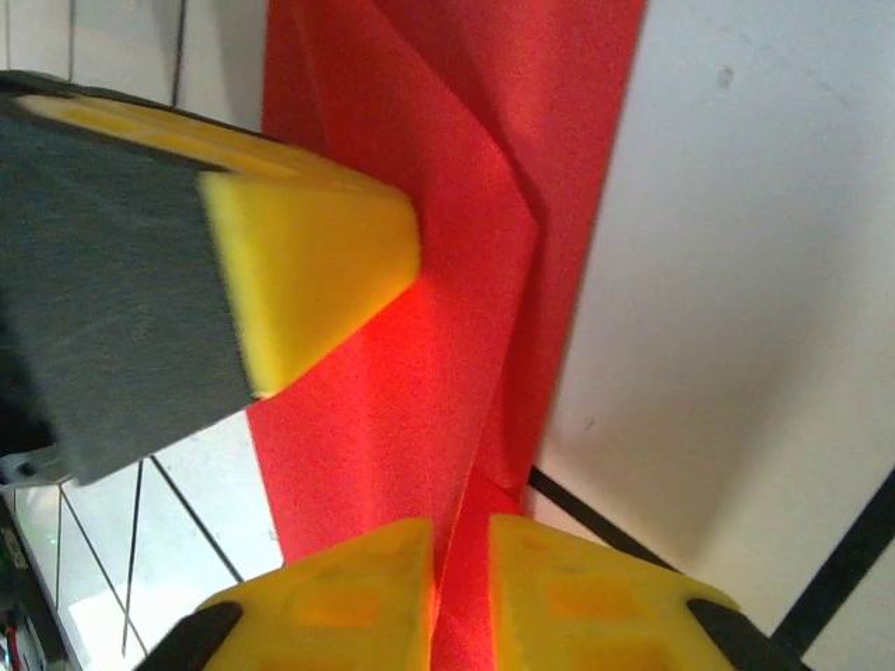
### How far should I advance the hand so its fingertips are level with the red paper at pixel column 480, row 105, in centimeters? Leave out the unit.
3.6

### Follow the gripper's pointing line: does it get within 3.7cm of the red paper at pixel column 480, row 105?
No

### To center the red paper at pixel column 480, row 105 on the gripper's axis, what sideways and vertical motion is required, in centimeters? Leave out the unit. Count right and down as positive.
(0.4, -6.6)

